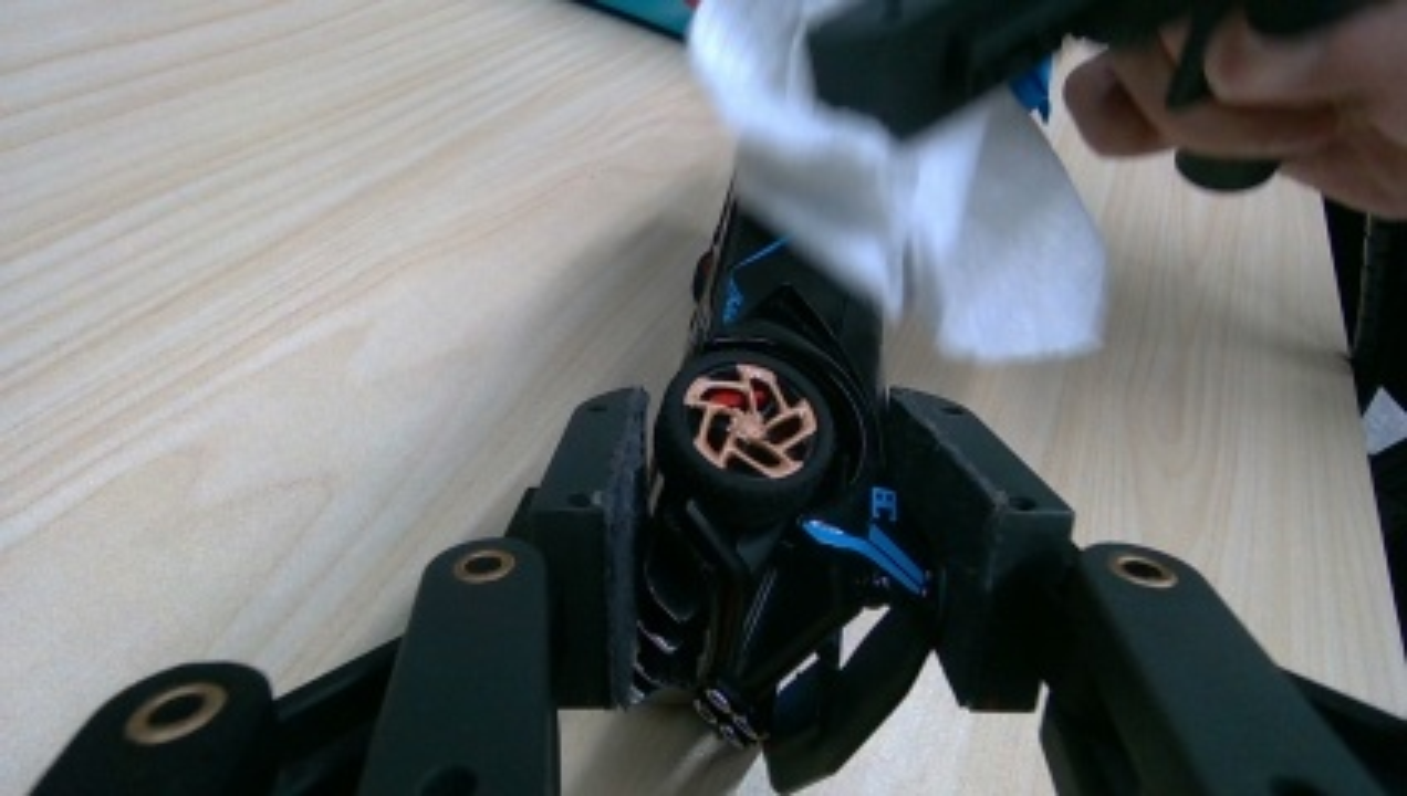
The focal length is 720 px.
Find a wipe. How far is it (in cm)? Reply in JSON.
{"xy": [940, 220], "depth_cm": 10.8}
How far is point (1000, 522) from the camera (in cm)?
6.7
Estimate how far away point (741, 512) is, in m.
0.083
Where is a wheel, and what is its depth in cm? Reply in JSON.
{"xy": [744, 429], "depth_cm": 8.5}
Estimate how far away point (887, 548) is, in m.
0.081
